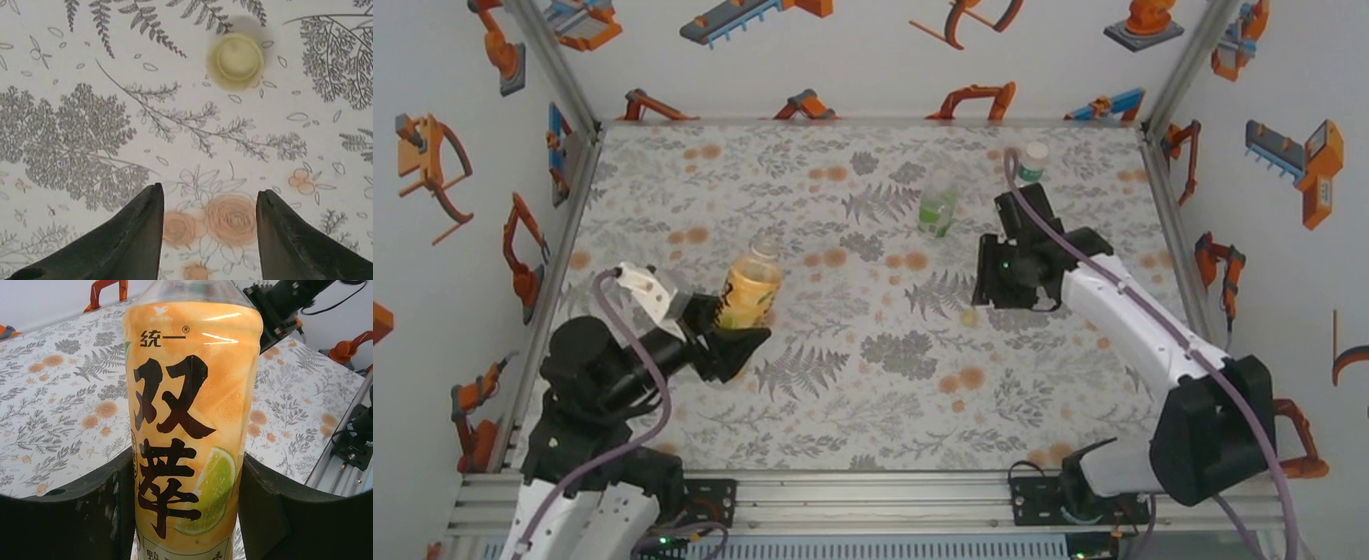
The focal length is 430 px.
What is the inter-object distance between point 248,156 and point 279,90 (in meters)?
0.04

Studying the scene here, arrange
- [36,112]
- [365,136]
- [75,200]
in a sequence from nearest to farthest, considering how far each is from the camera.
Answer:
1. [365,136]
2. [36,112]
3. [75,200]

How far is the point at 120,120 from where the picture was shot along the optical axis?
0.27 metres

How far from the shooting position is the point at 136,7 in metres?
0.24

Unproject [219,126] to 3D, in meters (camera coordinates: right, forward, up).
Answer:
(0.019, 0.251, 0.008)

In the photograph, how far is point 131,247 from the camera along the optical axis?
9.3 centimetres

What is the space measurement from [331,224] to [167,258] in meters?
0.12

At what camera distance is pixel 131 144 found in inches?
10.72

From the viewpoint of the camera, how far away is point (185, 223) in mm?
286

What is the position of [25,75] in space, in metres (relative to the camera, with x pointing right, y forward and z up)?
(-0.100, 0.274, 0.040)

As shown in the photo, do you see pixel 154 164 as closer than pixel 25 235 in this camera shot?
Yes

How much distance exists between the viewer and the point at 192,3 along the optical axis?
0.23 m

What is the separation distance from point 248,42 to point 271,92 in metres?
0.03

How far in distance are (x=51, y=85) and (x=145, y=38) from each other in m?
0.07

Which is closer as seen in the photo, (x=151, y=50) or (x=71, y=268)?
(x=71, y=268)

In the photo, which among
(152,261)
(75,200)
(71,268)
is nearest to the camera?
(71,268)

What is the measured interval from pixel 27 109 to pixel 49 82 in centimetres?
2.8

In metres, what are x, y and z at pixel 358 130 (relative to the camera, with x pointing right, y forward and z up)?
(0.093, 0.228, 0.005)

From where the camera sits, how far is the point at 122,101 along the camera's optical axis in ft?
0.86

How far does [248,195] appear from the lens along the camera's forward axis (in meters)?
0.26

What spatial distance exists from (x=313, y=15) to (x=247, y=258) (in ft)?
0.53

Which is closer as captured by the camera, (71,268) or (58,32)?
(71,268)

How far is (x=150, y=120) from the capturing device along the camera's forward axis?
0.26 meters
